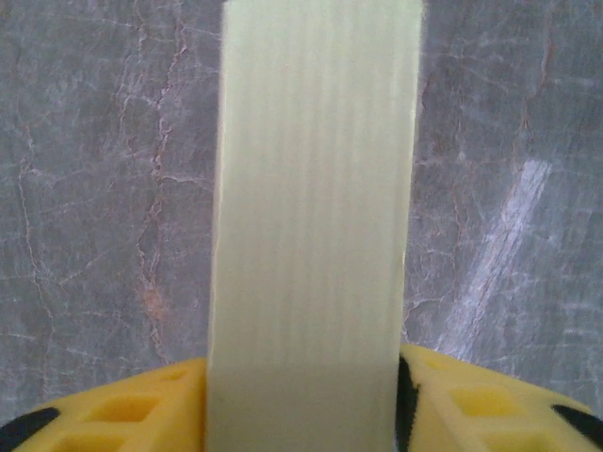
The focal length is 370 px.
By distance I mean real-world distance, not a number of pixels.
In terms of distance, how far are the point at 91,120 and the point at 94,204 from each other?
40 mm

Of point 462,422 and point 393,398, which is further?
point 393,398

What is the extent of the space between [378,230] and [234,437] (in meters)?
0.054

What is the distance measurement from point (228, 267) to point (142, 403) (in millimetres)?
30

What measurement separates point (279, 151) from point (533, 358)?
185 mm

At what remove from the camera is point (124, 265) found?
178 mm

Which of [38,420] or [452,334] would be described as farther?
[452,334]

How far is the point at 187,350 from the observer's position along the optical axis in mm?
181

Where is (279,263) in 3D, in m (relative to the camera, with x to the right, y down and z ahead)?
(-0.004, 0.008, 0.077)

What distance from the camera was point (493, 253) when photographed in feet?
0.602

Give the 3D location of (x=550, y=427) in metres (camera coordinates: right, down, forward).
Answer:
(0.039, 0.031, 0.056)

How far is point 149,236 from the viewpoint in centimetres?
17.7

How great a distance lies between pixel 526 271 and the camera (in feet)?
0.605

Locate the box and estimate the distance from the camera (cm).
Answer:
(317, 217), 7.7 cm

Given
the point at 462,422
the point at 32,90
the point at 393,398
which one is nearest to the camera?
the point at 462,422

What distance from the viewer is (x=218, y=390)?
78 mm

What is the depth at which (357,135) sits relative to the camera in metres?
0.077

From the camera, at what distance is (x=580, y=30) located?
180mm
